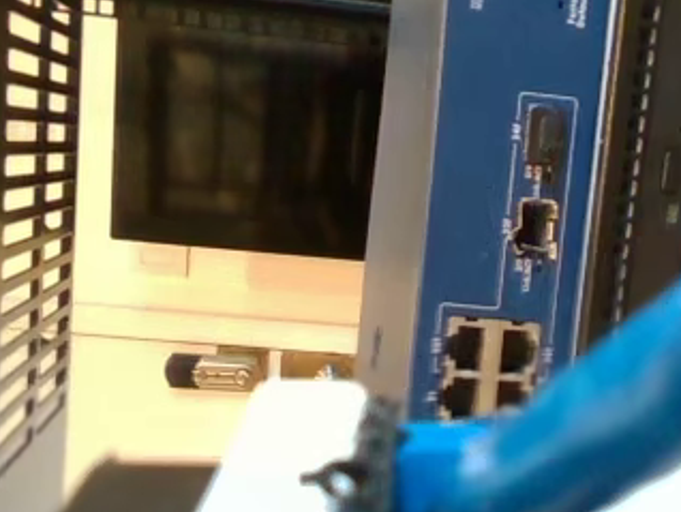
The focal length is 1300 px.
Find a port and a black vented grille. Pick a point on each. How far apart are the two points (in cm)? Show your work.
Port: at (536, 221), depth ≈ 35.0 cm
Black vented grille: at (41, 28), depth ≈ 57.5 cm
Difference in the image plane ≈ 24.1 cm
Depth difference = 57.5 − 35.0 = 22.5 cm
Total distance = √(difference in the image plane² + depth difference²) = √(24.1² + 22.5²) = 33.0 cm
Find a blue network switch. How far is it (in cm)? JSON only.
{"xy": [502, 7], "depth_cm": 33.9}
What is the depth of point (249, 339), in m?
2.562
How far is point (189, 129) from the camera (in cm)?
241.1
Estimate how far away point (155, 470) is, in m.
0.093
